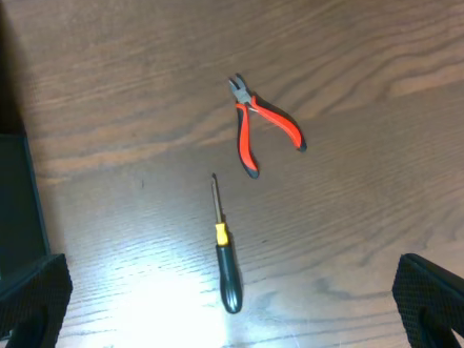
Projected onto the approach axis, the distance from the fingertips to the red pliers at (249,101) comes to 285mm.
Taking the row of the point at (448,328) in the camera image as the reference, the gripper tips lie above it.
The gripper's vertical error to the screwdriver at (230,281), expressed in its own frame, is 204mm down.
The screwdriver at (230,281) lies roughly 292mm from the fingertips.
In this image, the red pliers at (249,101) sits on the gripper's right.
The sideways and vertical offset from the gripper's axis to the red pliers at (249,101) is 20mm right and 26mm down.
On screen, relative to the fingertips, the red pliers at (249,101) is higher.
